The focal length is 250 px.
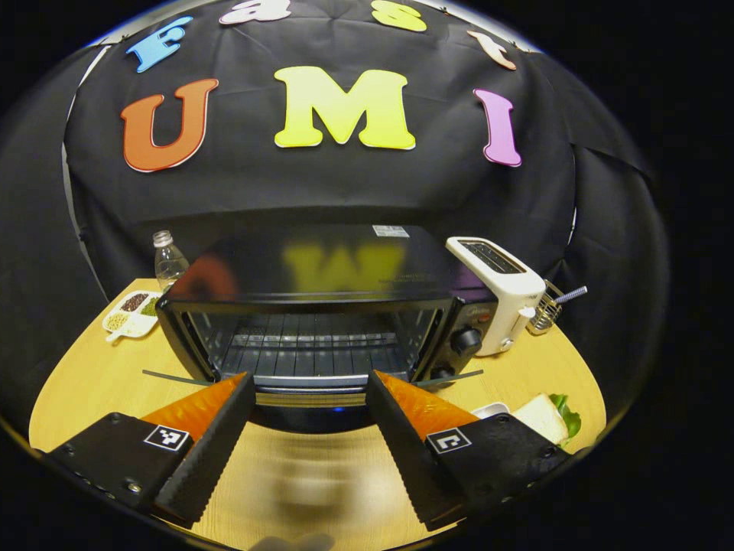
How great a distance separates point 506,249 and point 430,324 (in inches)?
24.45

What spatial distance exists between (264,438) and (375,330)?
0.731 feet

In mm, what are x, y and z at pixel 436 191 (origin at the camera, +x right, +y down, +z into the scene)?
(183, -235, 566)

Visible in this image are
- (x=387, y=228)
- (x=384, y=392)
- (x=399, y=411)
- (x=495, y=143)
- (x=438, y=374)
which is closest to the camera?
(x=399, y=411)

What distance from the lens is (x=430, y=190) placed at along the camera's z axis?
1.839 feet

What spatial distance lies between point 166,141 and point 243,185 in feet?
0.874

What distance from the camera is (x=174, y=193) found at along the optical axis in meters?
0.417

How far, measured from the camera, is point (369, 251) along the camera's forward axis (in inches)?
10.43

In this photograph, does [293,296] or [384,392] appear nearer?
[384,392]

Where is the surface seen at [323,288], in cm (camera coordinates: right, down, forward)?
(-3.5, 1.2, 19.1)

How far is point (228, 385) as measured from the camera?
112 millimetres

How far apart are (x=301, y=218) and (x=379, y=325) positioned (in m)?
0.331

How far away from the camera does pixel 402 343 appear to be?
298 mm

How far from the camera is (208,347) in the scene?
0.708 ft

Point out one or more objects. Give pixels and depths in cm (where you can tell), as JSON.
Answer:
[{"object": "clear plastic bottle", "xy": [168, 261]}, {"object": "electric oven", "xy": [313, 307], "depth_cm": 17.7}, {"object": "small wire holder", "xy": [545, 310]}, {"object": "white toaster", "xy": [516, 297], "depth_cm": 28.5}, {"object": "wire rack", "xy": [306, 347]}]

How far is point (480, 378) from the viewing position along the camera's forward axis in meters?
0.322

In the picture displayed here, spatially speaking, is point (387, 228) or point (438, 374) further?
point (387, 228)

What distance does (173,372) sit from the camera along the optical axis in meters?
0.257
